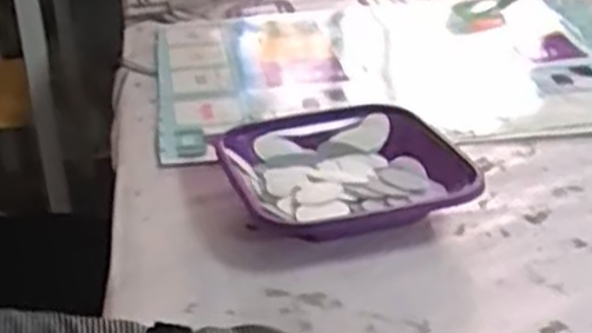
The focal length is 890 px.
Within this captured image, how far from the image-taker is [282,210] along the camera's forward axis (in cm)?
71.2

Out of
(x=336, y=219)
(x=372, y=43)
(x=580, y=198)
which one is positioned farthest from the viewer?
(x=372, y=43)

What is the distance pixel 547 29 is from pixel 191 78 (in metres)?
0.602

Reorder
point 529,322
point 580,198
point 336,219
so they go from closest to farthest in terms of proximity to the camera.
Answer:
1. point 529,322
2. point 336,219
3. point 580,198

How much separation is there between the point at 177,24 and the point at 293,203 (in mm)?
595

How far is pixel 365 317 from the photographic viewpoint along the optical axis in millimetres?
635

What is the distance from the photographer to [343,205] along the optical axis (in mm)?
702

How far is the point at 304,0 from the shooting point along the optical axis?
1.315 metres

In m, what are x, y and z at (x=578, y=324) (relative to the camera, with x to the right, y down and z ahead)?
(0.190, 0.108, 0.630)

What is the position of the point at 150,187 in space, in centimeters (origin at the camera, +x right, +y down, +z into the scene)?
(-13.4, 1.9, 81.2)

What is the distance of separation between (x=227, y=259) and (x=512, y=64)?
79.1cm

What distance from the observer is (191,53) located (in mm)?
1104

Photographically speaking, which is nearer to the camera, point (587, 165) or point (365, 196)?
point (365, 196)

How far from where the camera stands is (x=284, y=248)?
0.709m

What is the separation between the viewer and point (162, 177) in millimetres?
828

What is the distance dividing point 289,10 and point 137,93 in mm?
330

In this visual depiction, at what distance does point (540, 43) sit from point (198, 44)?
0.537 m

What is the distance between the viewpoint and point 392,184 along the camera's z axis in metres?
0.763

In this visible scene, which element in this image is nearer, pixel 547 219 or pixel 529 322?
pixel 529 322

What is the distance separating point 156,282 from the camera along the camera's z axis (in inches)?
27.18

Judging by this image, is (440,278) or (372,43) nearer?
(440,278)

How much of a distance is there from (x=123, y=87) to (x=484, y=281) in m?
0.531

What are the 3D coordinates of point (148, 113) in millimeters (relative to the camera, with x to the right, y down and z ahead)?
(-162, -58, 970)
